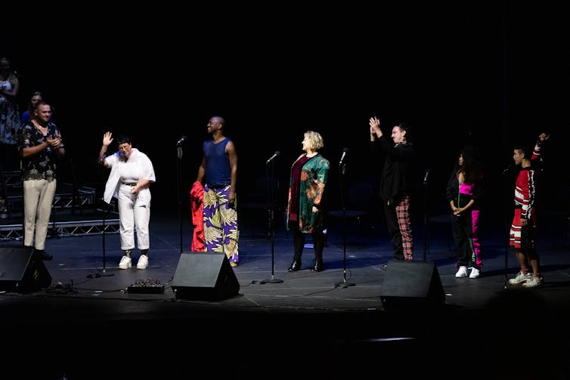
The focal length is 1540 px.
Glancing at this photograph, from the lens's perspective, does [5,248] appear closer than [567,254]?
Yes

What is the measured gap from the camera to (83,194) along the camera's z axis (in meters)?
24.7

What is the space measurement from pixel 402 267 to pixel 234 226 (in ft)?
14.5

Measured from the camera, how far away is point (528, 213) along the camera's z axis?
47.6 ft

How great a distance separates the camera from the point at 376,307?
1320 centimetres

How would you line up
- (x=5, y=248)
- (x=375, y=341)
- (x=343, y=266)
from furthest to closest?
(x=343, y=266) → (x=5, y=248) → (x=375, y=341)

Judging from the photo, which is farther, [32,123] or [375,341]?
[32,123]

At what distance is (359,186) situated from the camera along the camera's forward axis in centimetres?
2148

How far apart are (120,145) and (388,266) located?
475 centimetres

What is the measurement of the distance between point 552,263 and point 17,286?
654cm

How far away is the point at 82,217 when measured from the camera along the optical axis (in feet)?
73.2

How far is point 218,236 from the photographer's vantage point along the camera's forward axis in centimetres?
1714

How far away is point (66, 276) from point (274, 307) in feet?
12.1

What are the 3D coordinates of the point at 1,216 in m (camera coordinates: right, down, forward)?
(-4.02, 0.37, 21.85)

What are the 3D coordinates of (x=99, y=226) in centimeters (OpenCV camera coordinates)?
(-269, 53, 2240)

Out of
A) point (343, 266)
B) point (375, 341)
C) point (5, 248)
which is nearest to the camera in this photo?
point (375, 341)

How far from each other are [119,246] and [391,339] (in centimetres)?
1066

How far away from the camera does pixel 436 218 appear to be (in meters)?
19.3

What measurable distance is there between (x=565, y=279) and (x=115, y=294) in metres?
4.67

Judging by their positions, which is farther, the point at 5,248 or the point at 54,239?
the point at 54,239

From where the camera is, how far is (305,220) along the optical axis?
1642cm

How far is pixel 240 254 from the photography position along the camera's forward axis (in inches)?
747

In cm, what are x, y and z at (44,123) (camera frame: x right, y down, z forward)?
(-262, -73, 1683)
